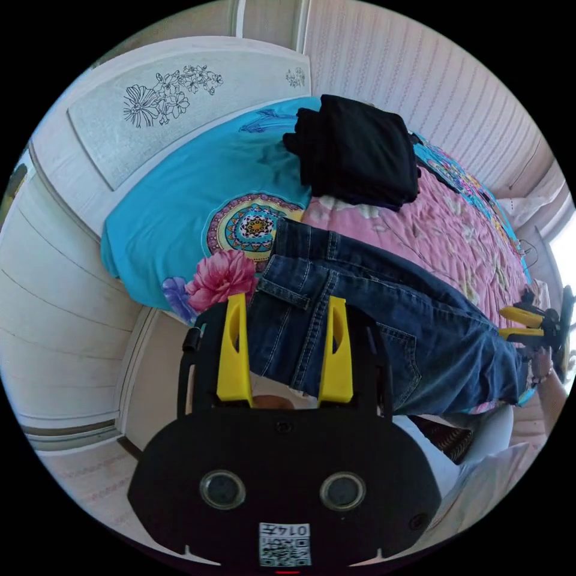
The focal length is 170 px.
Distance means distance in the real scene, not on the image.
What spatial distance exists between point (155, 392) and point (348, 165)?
149.2 centimetres

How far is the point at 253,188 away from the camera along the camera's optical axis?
40.8 centimetres

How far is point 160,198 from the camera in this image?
373 millimetres

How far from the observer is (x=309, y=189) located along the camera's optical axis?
0.407m

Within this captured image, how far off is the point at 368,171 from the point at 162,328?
4.397ft

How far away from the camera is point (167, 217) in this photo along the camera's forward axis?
35.8 centimetres

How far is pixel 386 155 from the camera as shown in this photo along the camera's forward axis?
11.20 inches

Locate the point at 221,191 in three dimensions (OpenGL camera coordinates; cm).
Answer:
(-19.3, 28.9, -39.9)

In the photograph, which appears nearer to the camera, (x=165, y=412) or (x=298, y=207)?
(x=298, y=207)

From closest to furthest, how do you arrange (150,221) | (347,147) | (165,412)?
(347,147) → (150,221) → (165,412)

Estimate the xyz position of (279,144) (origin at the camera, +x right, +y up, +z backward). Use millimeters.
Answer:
(-41, 586, -509)

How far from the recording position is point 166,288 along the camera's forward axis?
12.88 inches

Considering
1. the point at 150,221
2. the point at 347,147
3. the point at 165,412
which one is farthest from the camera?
the point at 165,412

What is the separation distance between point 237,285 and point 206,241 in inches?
5.46

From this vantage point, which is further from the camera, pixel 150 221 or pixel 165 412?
pixel 165 412

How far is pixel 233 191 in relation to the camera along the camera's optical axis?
40.1 cm

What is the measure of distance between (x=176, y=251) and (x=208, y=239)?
8.6cm

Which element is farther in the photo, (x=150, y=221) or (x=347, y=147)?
(x=150, y=221)

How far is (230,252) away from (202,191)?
0.253 m

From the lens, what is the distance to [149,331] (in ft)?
3.069

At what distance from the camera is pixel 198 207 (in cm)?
37.5

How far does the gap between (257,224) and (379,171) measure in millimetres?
304

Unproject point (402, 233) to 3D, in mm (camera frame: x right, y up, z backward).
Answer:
(296, 162, -371)
